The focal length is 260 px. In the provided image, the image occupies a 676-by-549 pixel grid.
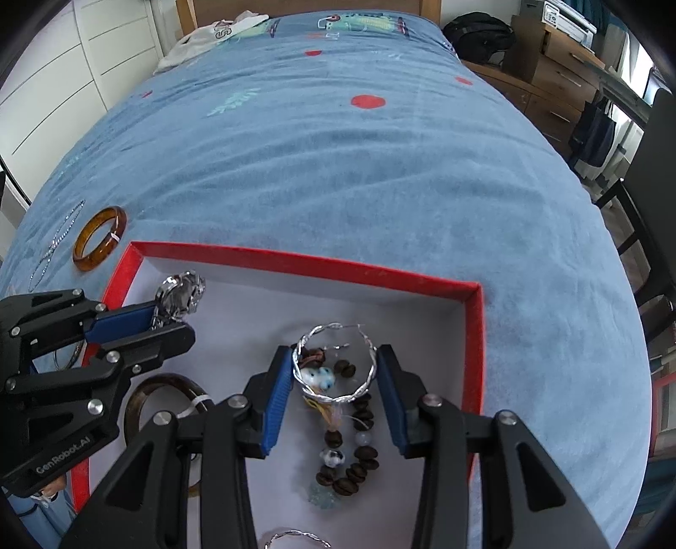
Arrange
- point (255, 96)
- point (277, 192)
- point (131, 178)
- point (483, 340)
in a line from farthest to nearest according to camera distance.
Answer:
point (255, 96) > point (131, 178) > point (277, 192) > point (483, 340)

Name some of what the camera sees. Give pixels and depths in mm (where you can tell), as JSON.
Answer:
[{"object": "bead bracelet", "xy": [351, 448]}, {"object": "twisted silver hoop", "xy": [338, 363]}, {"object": "bed", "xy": [338, 169], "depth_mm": 189}, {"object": "metal watch", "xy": [182, 294], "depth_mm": 119}]

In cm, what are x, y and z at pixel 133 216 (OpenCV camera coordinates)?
(-18.8, -6.4, 18.2)

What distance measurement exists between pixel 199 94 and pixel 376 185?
0.440 metres

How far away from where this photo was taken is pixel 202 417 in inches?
2.82

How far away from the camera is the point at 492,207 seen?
0.526 ft

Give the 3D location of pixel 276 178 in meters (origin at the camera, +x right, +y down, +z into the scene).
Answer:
(-0.045, -0.083, 0.189)

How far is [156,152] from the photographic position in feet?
0.783

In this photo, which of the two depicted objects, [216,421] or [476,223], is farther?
[476,223]

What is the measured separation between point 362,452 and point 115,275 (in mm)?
171

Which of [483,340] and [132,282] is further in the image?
[132,282]

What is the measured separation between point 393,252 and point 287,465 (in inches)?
5.08

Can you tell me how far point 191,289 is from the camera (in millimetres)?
121

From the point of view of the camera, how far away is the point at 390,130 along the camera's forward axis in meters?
0.215

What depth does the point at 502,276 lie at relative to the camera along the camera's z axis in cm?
13.3

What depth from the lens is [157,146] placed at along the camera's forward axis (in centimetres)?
24.6

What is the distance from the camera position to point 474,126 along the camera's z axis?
23.0 centimetres

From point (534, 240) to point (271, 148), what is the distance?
23.3 centimetres
